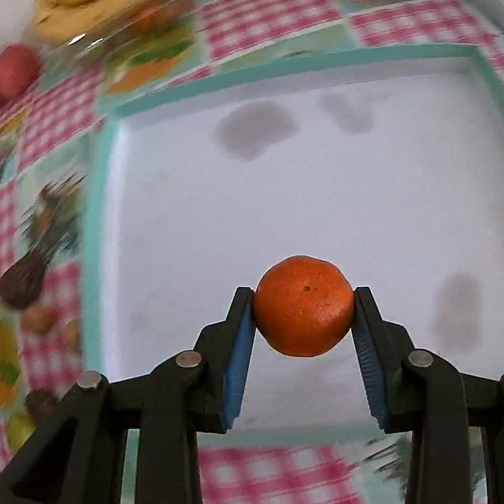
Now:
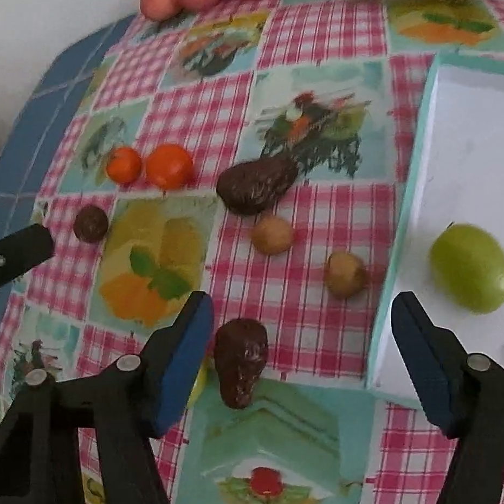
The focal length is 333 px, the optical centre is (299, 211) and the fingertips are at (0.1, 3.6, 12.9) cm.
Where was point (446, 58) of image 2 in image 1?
[120, 111]
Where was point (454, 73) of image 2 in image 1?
[131, 121]
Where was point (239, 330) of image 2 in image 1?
[42, 395]
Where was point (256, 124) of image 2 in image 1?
[22, 227]
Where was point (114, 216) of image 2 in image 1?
out of view
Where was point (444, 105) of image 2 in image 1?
[124, 157]
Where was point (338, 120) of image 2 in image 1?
[66, 203]
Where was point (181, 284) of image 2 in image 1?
[13, 372]
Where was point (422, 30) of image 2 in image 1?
[127, 79]
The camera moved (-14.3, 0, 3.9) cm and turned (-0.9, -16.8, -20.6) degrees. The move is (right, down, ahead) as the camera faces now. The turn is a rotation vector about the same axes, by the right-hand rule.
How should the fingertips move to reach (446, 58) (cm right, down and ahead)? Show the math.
In image 1: (120, 111)
Lens distortion: too large to triangulate
Estimated depth: about 21.2 cm
Right of the camera: about 11.0 cm
Down from the camera: about -11.4 cm
Offset = (right, down, depth) - fingertips = (11.0, -11.4, 21.2) - (0.1, 3.6, 12.9) = (10.9, -15.0, 8.3) cm
Would closing now pinch that exact spot? no
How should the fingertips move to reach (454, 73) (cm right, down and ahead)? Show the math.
In image 1: (131, 121)
Lens distortion: too large to triangulate
Estimated depth: about 22.0 cm
Right of the camera: about 11.9 cm
Down from the camera: about -10.6 cm
Offset = (right, down, depth) - fingertips = (11.9, -10.6, 22.0) - (0.1, 3.6, 12.9) = (11.8, -14.2, 9.1) cm
Would closing now pinch that exact spot? no
